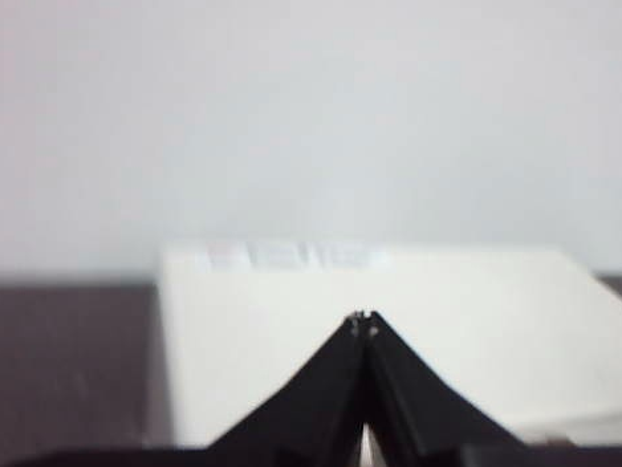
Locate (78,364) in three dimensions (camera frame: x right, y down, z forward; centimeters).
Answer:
(-22.6, 12.8, 62.3)

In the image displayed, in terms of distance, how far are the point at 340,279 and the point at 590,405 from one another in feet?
0.60

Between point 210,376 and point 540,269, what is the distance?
0.30 meters

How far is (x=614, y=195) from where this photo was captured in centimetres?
87.4

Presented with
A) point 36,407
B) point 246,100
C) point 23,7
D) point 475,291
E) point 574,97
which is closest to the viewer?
point 475,291

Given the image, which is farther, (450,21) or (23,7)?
(450,21)

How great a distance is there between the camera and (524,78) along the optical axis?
75.3cm

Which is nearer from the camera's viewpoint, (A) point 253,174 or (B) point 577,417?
(B) point 577,417

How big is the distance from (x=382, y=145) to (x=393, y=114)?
4.1 cm

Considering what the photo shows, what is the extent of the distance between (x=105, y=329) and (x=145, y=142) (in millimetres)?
210

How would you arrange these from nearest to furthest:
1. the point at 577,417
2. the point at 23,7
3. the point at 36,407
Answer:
the point at 577,417 < the point at 36,407 < the point at 23,7

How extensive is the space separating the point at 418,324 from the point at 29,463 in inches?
13.98

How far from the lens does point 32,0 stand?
0.61 meters

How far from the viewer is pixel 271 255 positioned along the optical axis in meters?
0.46

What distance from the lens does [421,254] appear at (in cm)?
49.2

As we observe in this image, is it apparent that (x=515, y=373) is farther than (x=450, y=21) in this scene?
No

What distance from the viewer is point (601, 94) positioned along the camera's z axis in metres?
0.79

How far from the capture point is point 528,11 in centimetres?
71.2

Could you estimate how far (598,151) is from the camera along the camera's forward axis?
831 mm

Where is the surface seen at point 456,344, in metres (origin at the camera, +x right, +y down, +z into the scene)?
(0.094, 0.071, 0.384)

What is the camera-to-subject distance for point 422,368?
0.10 meters

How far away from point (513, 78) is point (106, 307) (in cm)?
56.8

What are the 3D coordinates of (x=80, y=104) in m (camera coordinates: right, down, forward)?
(-0.245, -0.139, 0.665)
